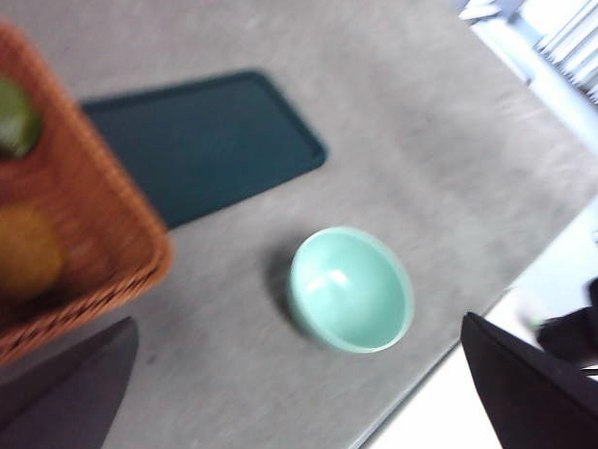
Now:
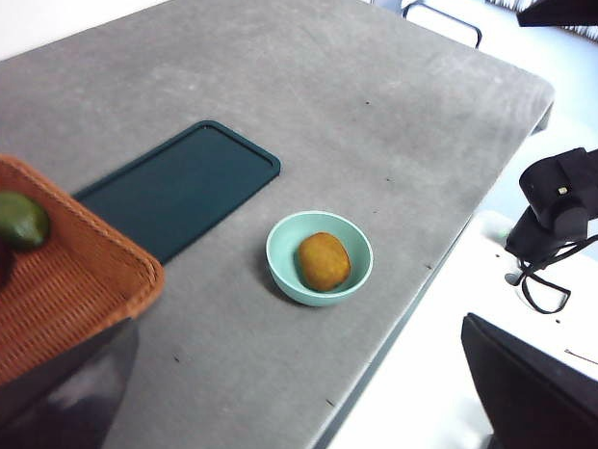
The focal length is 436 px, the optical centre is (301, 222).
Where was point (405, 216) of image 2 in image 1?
[442, 265]
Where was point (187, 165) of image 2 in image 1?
[223, 117]
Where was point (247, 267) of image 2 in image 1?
[261, 268]
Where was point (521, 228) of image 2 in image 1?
[565, 327]
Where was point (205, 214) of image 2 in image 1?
[229, 185]
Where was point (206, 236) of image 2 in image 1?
[223, 213]
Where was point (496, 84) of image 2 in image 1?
[558, 149]
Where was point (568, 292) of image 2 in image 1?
hidden
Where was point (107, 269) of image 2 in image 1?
[98, 219]
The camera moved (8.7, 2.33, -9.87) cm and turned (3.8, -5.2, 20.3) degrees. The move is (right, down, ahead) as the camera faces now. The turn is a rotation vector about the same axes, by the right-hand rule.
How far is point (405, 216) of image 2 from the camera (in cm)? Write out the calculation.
Match in image 1: (442, 265)
Lens distortion: small
Corrected for the turn = (442, 265) rotated by (-3.8, 5.2, -20.3) degrees = (499, 235)
Shift in x = 499 - 405 = 94 px
Pixels from centre = 499 - 301 = 198 px
Depth = (focal length * move right - pixels from centre * move ahead) / shift = (436 * 8.7 - 198 * (-9.87)) / 94 = (3793.2 - (-1954.26)) / 94 = 5747.46 / 94 = 61.1 cm
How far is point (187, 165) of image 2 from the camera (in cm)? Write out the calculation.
Match in image 1: (223, 117)
Lens distortion: small
Corrected for the turn = (223, 117) rotated by (-3.8, 5.2, -20.3) degrees = (238, 174)
Shift in x = 238 - 187 = 51 px
Pixels from centre = 238 - 301 = -63 px
Depth = (focal length * move right - pixels from centre * move ahead) / shift = (436 * 8.7 - (-63) * (-9.87)) / 51 = (3793.2 - 621.81) / 51 = 3171.39 / 51 = 62.2 cm
